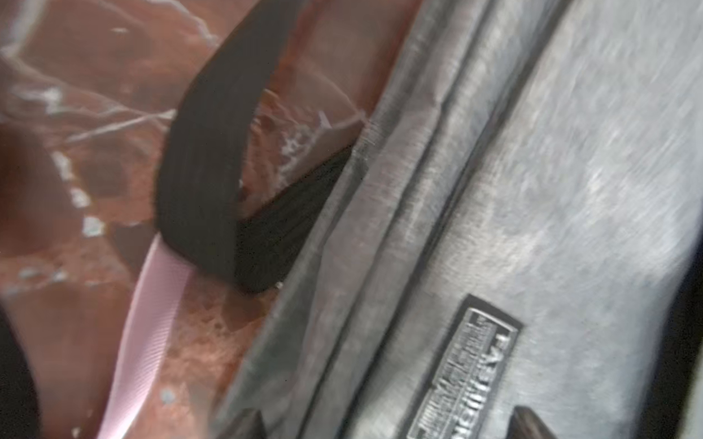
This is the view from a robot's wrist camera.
Has pixel (669,9) got more than 3 inches of space between it and the camera?
Yes

Next, the distance between pixel (79,78) and pixel (669,9).
7.9 inches

How far does pixel (231,316) lie from the point of view of this shot?
5.6 inches

What's the camera depth reading for pixel (575,283)?
4.9 inches

What is the distance between the camera and pixel (370,41)?
6.2 inches

the depth at pixel (45,321)?
5.1 inches

Tell me the distance from the camera to pixel (79,78).
5.2 inches

Estimate the camera's range to pixel (147,422).
5.4 inches

